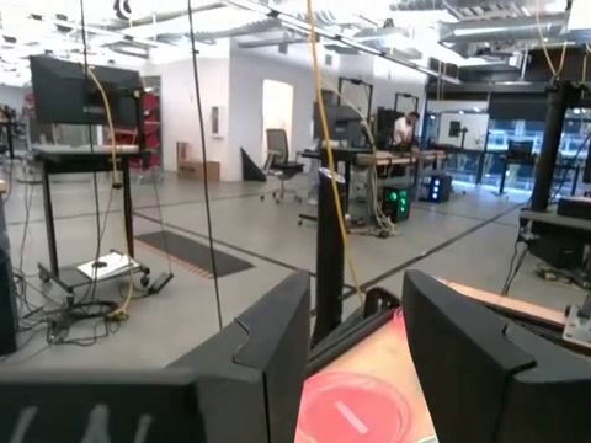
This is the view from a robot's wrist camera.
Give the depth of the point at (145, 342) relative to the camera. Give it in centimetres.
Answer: 241
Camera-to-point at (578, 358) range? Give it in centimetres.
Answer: 6
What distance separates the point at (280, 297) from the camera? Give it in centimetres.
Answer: 9
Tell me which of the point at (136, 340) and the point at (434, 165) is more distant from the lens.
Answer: point at (434, 165)
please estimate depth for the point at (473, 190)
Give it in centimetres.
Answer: 617
